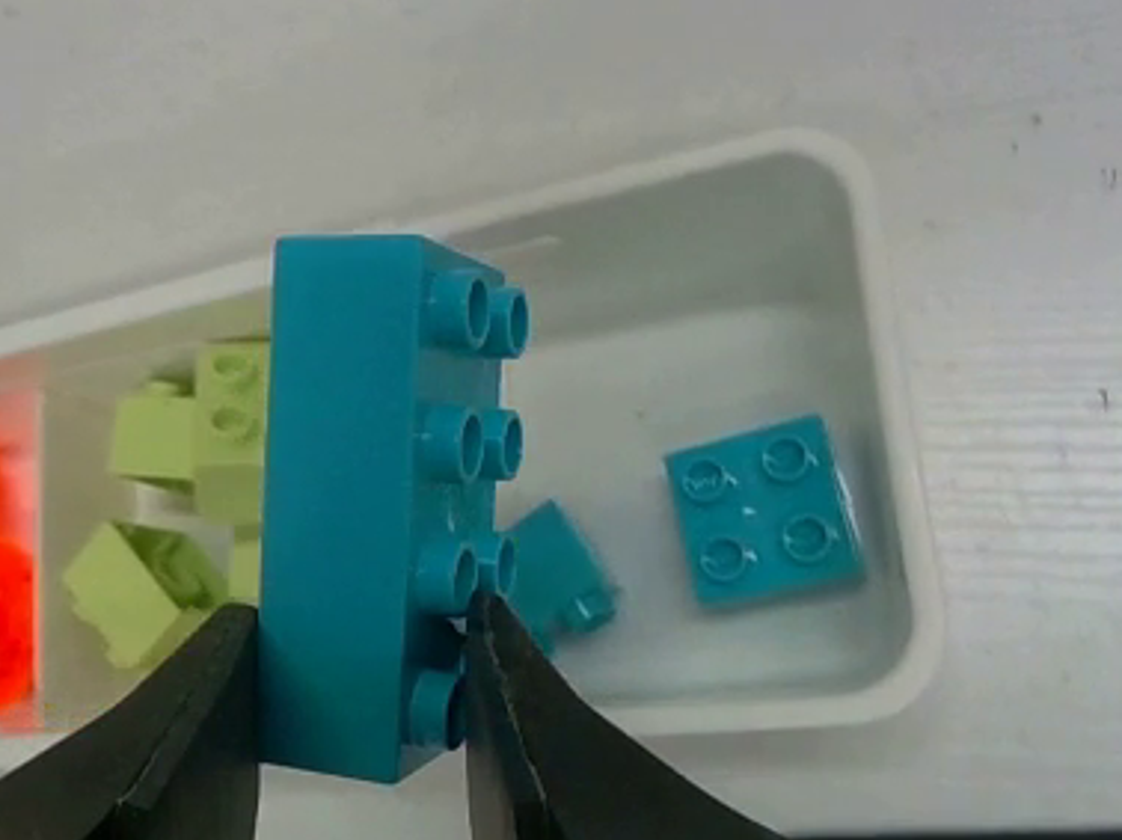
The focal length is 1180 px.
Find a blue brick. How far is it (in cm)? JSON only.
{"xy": [562, 586], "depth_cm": 22.8}
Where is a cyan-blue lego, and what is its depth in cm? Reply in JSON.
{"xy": [390, 330], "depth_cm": 13.4}
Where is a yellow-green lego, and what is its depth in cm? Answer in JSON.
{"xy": [233, 369], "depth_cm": 25.0}
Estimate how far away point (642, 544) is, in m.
0.254
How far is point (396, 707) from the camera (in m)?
0.133
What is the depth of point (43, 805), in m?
0.084
